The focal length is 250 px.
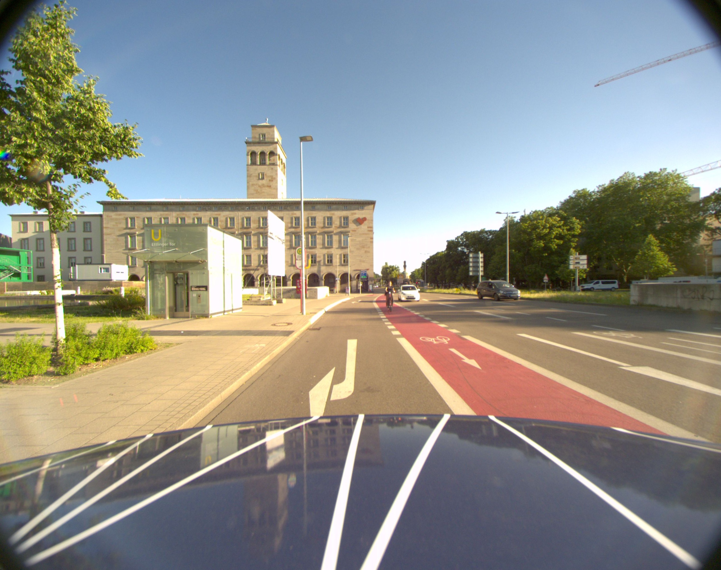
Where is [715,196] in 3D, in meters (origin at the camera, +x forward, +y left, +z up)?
(52.64, -73.60, 18.85)

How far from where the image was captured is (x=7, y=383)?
3.82 m

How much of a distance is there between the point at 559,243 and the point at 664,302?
47.3 meters

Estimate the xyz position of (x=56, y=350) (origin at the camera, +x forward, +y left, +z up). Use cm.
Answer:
(496, 599, -122)

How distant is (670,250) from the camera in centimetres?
5076

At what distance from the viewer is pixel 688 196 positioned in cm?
6076

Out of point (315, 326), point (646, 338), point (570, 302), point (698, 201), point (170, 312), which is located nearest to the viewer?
point (646, 338)

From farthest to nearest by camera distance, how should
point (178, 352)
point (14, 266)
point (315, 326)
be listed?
point (14, 266) → point (315, 326) → point (178, 352)

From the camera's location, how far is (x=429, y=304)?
19.2 meters

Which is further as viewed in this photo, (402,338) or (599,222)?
(599,222)

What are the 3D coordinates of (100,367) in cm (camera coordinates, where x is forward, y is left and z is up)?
(481, 496, -151)

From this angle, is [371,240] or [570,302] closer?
[570,302]

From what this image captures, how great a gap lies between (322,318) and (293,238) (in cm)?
4639

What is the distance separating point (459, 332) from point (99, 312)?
17.3m

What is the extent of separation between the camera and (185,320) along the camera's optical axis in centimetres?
1158

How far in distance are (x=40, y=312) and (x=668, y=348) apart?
25.0 meters

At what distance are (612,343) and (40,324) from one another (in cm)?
1967

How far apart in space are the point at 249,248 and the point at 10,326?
4821 centimetres

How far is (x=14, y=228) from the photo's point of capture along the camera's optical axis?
5785 centimetres

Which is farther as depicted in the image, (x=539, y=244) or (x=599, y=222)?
(x=599, y=222)

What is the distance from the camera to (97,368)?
15.7 ft

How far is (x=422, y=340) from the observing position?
24.7 feet

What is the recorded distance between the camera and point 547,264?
5194 centimetres
